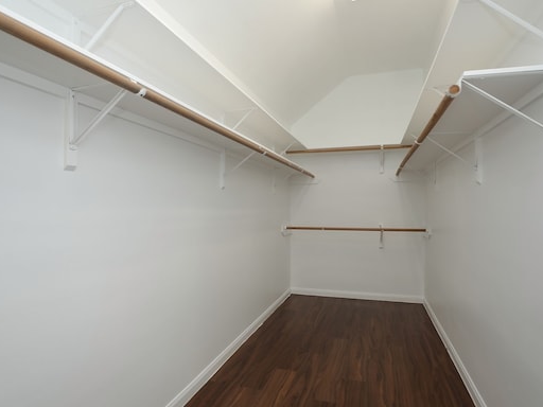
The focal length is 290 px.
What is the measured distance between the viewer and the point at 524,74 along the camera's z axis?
1.02 meters

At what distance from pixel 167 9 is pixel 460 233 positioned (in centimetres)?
242

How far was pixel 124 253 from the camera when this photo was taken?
1385 millimetres

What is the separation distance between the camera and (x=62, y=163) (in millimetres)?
1113

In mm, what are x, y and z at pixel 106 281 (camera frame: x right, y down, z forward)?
(-736, 349, 1288)

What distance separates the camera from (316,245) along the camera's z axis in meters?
4.09

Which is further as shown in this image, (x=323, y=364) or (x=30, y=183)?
(x=323, y=364)

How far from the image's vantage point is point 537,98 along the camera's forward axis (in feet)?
3.76

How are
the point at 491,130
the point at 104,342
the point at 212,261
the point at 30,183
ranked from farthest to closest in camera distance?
the point at 212,261 → the point at 491,130 → the point at 104,342 → the point at 30,183

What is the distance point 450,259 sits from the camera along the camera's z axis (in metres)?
2.40

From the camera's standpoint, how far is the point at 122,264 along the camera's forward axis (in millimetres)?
1373

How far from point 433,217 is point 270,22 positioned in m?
2.54

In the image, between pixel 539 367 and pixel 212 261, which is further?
pixel 212 261

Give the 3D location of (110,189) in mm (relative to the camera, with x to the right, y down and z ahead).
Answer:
(-734, -65, 1320)

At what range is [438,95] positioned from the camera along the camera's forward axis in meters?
2.02

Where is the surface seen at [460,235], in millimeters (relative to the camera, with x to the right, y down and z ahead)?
(1433, 245, 2135)

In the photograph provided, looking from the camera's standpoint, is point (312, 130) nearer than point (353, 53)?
No

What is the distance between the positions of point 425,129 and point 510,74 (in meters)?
0.58

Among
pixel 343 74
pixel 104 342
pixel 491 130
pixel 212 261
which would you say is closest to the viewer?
pixel 104 342

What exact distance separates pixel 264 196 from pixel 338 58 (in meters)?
1.76

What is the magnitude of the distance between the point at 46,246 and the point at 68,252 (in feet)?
0.29

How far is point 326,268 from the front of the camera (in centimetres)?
403

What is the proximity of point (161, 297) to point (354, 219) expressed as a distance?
288 cm
